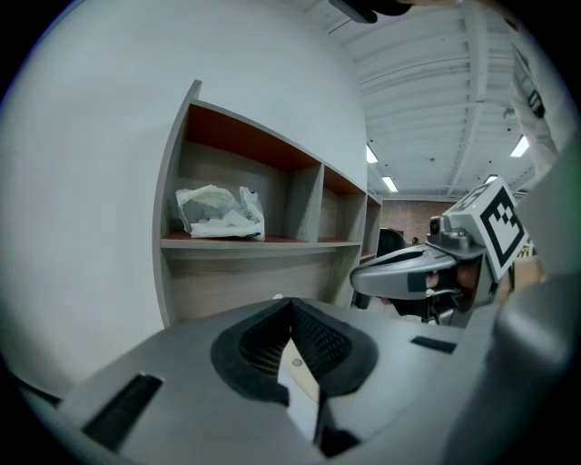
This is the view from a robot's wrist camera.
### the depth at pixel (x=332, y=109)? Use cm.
Approximately 55.6 centimetres.

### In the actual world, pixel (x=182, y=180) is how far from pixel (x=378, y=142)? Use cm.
Roughly 315.7 centimetres in a straight line.

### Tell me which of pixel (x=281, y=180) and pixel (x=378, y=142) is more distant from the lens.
Pixel (x=378, y=142) lies farther out.

